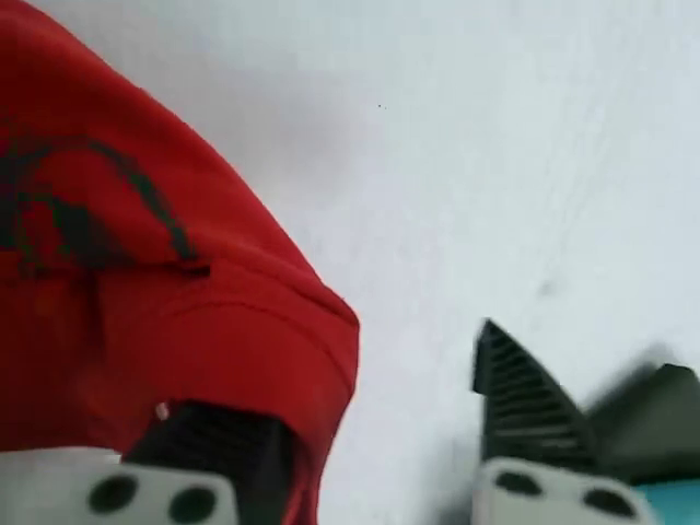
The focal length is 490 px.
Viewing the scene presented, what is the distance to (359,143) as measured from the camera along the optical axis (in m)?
0.178

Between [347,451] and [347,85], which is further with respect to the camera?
[347,451]

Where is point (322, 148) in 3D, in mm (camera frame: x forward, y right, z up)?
(178, -14, 42)

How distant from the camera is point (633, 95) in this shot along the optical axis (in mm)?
177

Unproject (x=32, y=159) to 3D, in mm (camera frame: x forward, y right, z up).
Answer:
(169, -112, 35)

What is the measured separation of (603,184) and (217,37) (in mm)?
148

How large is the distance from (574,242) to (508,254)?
1.01 inches

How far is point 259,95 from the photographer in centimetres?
17.4

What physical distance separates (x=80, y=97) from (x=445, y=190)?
0.128 meters

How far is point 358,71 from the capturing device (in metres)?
0.173

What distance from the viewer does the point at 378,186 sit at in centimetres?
18.2

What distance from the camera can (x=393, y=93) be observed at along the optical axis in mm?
175

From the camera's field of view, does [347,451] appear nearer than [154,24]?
No

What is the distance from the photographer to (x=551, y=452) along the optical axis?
0.082m

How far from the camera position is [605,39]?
17.2cm

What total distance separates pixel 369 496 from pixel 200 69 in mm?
182

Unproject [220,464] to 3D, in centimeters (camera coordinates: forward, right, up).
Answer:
(8.2, -2.3, -3.4)

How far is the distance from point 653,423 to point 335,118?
170mm

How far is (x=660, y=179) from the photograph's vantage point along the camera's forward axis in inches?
7.27

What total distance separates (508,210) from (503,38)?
60 mm

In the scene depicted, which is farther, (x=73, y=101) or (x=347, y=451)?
(x=347, y=451)
